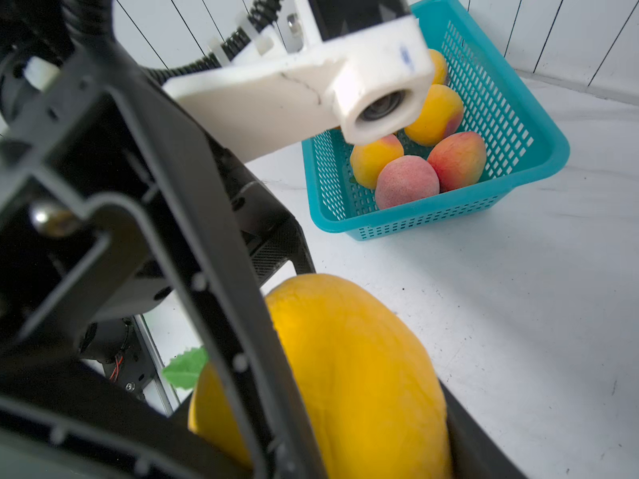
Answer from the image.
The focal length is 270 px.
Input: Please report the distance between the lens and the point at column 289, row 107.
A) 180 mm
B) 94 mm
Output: B
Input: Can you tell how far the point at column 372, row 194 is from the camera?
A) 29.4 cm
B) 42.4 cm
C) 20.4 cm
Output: B
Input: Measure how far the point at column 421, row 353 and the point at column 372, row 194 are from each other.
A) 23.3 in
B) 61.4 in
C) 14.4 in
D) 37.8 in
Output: C
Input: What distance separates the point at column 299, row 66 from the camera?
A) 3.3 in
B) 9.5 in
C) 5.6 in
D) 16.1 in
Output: A
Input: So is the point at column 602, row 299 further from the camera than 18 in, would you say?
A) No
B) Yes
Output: A
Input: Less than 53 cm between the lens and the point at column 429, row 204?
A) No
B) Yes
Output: B
